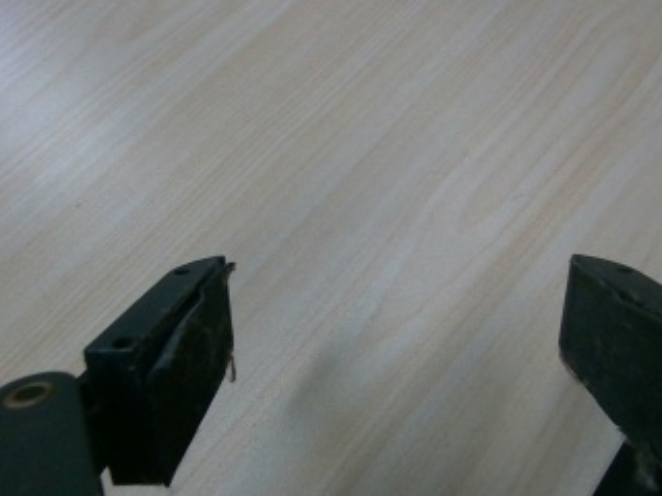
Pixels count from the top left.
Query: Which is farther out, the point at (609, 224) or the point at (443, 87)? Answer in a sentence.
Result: Depth comparison of the point at (609, 224) and the point at (443, 87): the farther is the point at (443, 87).
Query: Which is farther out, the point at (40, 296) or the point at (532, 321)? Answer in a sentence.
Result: Depth comparison of the point at (40, 296) and the point at (532, 321): the farther is the point at (40, 296).
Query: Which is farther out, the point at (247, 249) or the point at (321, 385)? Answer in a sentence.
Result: Depth comparison of the point at (247, 249) and the point at (321, 385): the farther is the point at (247, 249).
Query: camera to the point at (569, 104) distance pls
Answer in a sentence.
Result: From the lens, the point at (569, 104) is about 151 mm away.
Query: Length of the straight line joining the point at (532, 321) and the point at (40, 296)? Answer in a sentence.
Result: The distance from the point at (532, 321) to the point at (40, 296) is 162 mm.
